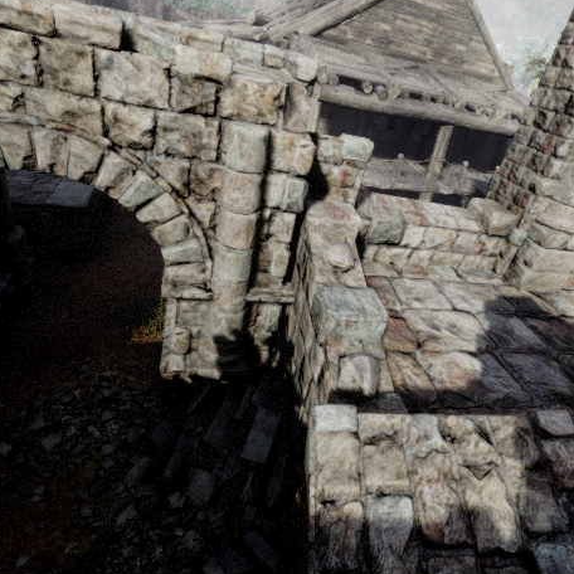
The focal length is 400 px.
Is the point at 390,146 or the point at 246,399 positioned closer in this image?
the point at 246,399

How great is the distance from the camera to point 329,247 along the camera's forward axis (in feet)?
17.6

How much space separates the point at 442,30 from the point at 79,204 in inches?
494

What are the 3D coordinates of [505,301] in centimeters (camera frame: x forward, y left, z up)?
(698, -393, -26)

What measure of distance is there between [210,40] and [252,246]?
2.96 metres

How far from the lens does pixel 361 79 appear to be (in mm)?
11443

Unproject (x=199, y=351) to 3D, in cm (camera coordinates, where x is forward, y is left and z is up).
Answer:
(632, 133, -99)

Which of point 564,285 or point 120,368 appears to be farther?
point 564,285

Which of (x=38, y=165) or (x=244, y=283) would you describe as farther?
(x=244, y=283)

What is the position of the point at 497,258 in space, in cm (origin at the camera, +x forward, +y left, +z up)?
(779, -423, 57)

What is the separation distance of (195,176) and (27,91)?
1781 millimetres

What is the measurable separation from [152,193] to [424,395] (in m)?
4.03

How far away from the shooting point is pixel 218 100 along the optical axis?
451 centimetres

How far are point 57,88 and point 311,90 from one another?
33.5ft

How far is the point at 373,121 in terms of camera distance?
1387cm

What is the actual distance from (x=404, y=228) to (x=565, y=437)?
4758 millimetres

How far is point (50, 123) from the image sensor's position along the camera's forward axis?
4.31 metres

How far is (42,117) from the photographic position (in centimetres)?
433

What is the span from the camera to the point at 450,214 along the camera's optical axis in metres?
7.55

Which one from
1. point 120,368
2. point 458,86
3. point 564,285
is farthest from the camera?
point 458,86

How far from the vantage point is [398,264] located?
24.4ft

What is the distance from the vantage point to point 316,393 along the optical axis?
4624mm

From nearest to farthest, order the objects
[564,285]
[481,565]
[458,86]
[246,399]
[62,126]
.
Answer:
[481,565]
[62,126]
[246,399]
[564,285]
[458,86]
